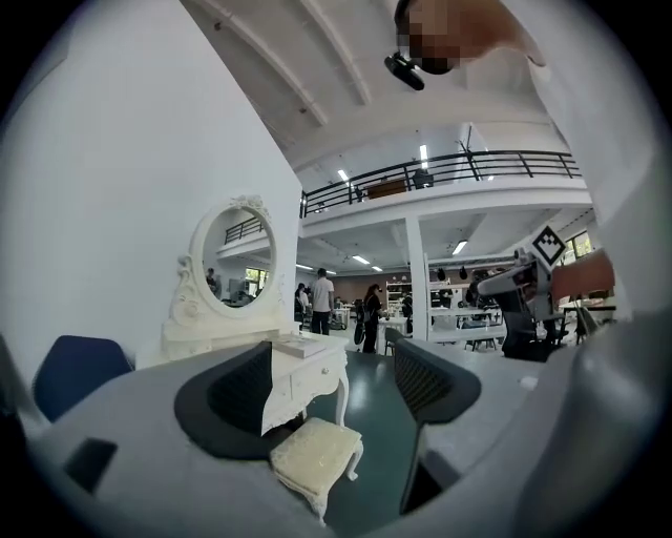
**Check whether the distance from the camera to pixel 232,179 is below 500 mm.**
nope

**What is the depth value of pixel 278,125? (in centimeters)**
roughly 387.5 cm

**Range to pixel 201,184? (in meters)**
roughly 0.590 m

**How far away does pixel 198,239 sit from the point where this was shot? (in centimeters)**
roughly 59.8 cm

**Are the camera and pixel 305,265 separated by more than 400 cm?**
yep

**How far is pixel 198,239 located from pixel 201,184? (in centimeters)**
roughly 28.0 cm

